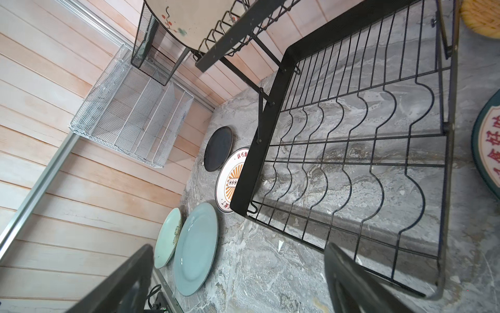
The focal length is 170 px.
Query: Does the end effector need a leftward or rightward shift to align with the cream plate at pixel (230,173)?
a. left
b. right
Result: a
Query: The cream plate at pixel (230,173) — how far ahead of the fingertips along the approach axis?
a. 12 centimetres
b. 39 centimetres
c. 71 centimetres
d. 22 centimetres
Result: b
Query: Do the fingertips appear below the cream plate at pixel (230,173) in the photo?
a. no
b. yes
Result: b
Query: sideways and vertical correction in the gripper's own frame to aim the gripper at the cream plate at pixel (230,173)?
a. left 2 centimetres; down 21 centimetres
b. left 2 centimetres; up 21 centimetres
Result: a
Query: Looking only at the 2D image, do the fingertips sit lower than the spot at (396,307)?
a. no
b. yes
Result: a
